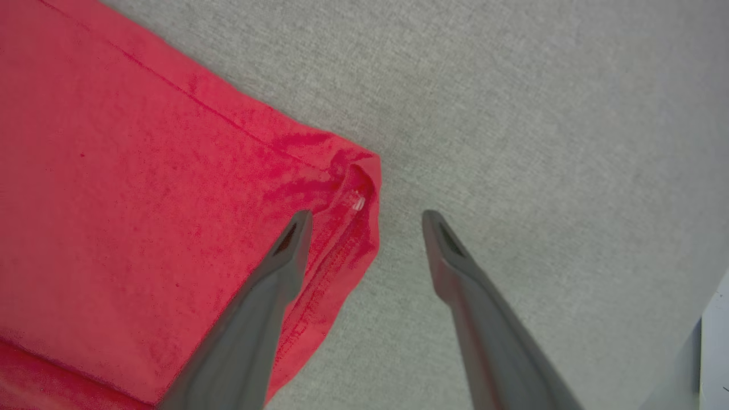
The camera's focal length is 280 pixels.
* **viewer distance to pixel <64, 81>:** 11.3 centimetres
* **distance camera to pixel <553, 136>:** 14.8 centimetres
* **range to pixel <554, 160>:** 15.0 centimetres
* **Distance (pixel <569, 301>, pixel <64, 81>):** 28.8 centimetres
